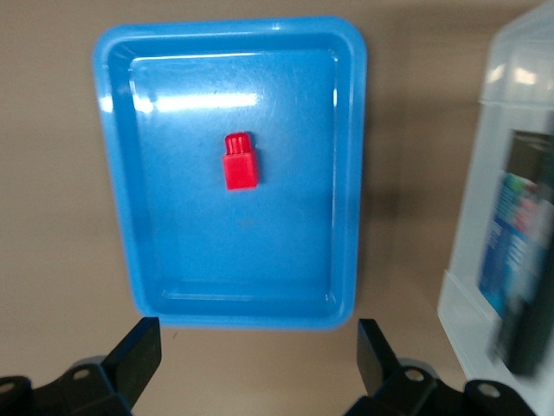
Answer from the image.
Query: If the box located at (520,130) were slid to the blue tray located at (121,216), which way would it move in the image, down or up?
Result: Down
Query: which way from the jaws is the blue tray located at (121,216) in the image, right or left?
Result: Left
Query: which way does the blue tray located at (121,216) need to move to get to the red block located at (239,163)? left or right?
Result: Right
